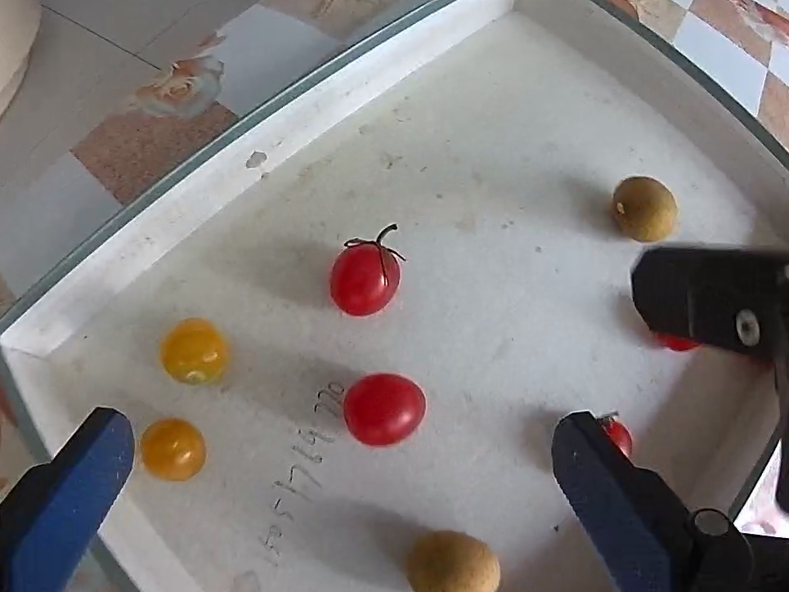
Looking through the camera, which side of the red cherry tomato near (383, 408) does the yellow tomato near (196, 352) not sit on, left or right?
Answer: Right
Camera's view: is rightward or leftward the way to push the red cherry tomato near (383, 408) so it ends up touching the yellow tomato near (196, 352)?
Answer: Leftward
